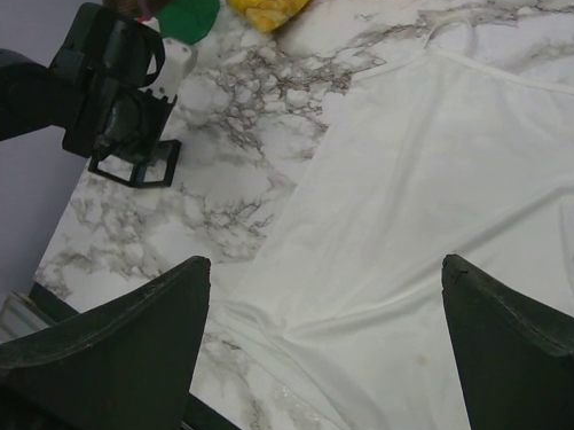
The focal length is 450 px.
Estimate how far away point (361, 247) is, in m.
0.45
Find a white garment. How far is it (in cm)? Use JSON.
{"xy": [474, 161], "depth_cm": 42.3}
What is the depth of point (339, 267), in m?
0.46
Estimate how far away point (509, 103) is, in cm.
42.5
